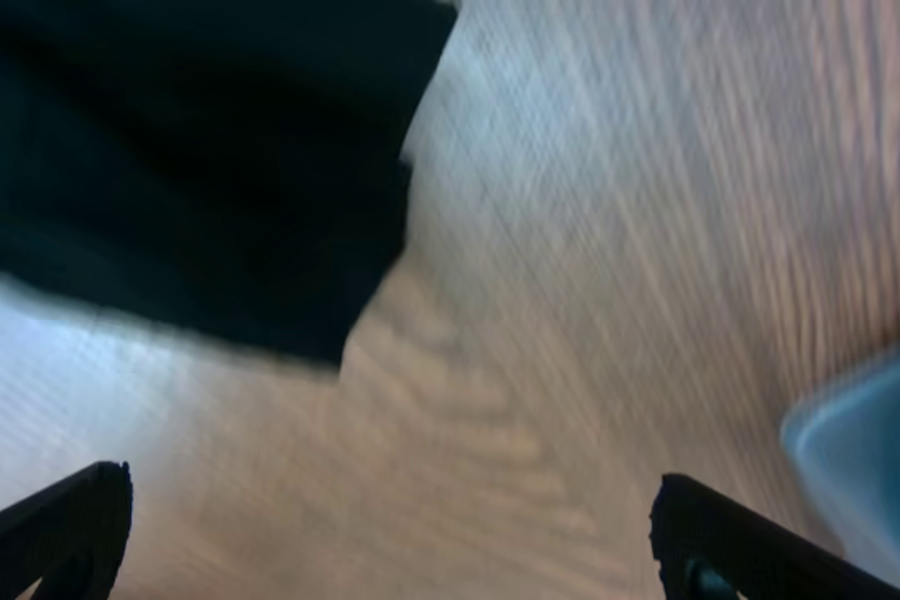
### State whether the black garment located at [189, 124] appears left or right of the gripper.
[A] right [B] left
B

### How far to go forward till I'm level with the black garment located at [189, 124]?
[A] 2 centimetres [B] 1 centimetre [C] 3 centimetres [D] 5 centimetres
D

